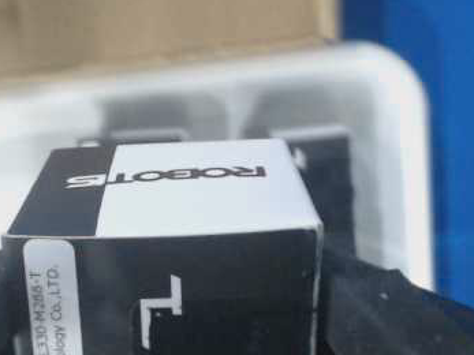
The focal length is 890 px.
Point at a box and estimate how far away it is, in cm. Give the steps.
Position in the image: (163, 258)
Endpoints: (17, 333), (314, 328)
Apparent size = √((314 − 17)² + (333 − 328)²) = 297 px
Physical size ≈ 4.4 cm
Depth = focal length × physical size / apparent size = 890 × 4.4 / 297 = 13.2 cm
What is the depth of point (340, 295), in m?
0.120
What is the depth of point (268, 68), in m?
0.395
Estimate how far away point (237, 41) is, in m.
0.422
